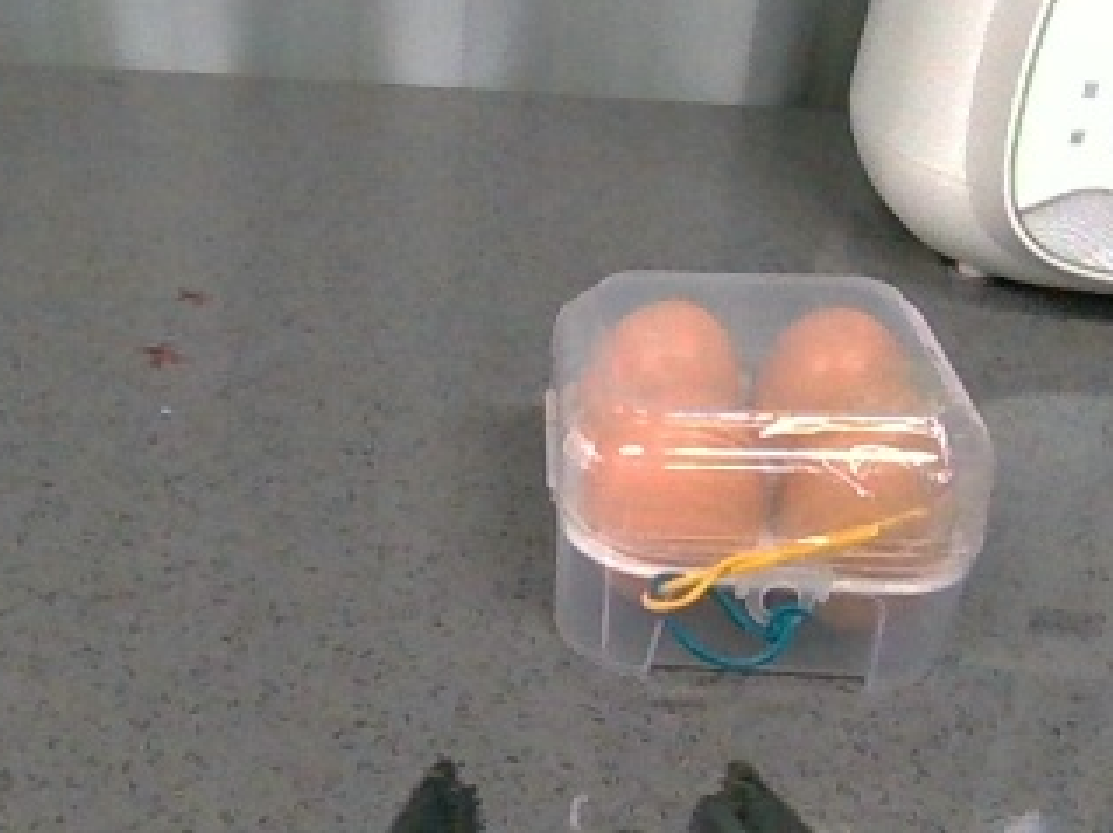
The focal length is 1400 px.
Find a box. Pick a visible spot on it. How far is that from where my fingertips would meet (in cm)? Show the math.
Where the fingertips would meet: at (572, 813), depth ~ 10.2 cm
Box: at (768, 442), depth ~ 31.0 cm
Forward = object depth - fingertip depth = 31.0 - 10.2 = 20.8 cm
Right of the fingertips ~ 6.2 cm
Down from the fingertips ~ -3.8 cm
Total distance = sqrt(forward**2 + right**2 + down**2) = sqrt(20.8**2 + 6.2**2 + (-3.8)**2) = 22.0 cm
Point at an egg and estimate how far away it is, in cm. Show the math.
Position in the image: (666, 358)
Opposite edges: (595, 356), (735, 352)
Span in pixels = sqrt((735 - 595)**2 + (356 - 352)**2) = 140 px
True span ~ 3.6 cm
Depth = focal length * true span / span in pixels = 1400 * 3.6 / 140 = 36.0 cm
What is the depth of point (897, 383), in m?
0.33
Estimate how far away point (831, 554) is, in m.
0.31
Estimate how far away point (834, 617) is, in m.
0.32
